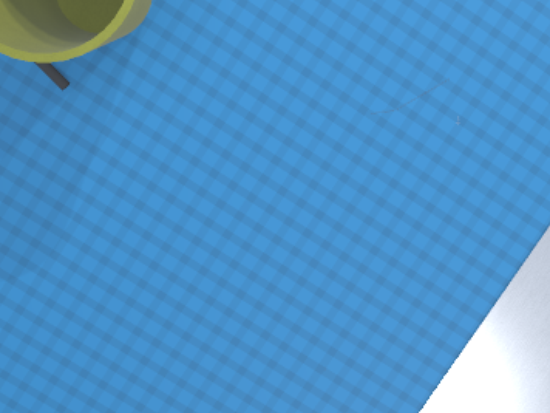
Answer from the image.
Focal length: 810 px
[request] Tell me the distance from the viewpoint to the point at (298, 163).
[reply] Roughly 37.5 centimetres
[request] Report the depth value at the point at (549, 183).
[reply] Roughly 37.8 centimetres
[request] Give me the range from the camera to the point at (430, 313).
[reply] Roughly 38.9 centimetres
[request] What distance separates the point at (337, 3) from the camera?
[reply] Roughly 36.2 centimetres
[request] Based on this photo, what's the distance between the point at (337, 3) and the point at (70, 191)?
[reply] Roughly 15.0 centimetres
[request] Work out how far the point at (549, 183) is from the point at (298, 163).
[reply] Roughly 11.9 centimetres
